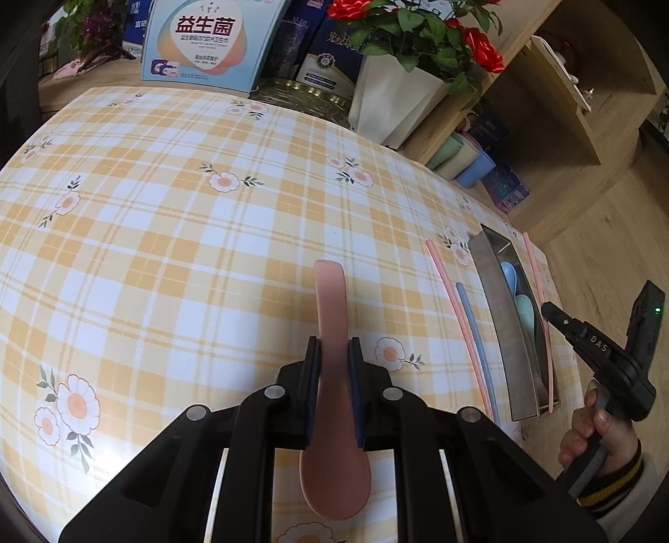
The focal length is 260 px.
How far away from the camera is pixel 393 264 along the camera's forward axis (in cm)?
25.9

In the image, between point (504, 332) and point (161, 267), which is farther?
point (504, 332)

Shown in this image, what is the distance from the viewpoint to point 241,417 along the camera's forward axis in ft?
0.209

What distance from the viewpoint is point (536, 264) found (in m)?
0.525

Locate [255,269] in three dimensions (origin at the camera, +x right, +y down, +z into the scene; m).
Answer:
(-0.059, -0.006, 0.191)

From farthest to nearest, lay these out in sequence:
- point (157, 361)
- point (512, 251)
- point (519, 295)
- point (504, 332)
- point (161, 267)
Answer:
point (512, 251)
point (519, 295)
point (504, 332)
point (161, 267)
point (157, 361)

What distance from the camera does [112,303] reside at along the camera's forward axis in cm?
12.7

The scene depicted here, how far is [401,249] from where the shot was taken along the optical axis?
27.7cm

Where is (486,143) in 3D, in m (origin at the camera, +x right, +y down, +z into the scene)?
(0.490, -0.430, 0.633)

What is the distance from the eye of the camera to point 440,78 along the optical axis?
0.292 m

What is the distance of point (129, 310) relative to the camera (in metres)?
0.132

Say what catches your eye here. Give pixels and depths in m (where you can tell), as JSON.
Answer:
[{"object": "tray", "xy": [491, 275], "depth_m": 0.305}, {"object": "pink spoon", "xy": [330, 301], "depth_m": 0.139}, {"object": "probiotic box", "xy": [205, 42]}, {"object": "pink chopstick", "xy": [455, 309], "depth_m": 0.266}, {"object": "blue chopstick", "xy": [474, 334], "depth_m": 0.259}]

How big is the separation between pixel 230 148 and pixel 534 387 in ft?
1.453

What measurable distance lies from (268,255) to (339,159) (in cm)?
19.7

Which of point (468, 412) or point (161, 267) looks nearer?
point (468, 412)

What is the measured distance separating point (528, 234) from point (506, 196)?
0.128m

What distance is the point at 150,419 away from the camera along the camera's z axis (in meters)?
0.107

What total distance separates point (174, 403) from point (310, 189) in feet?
0.770
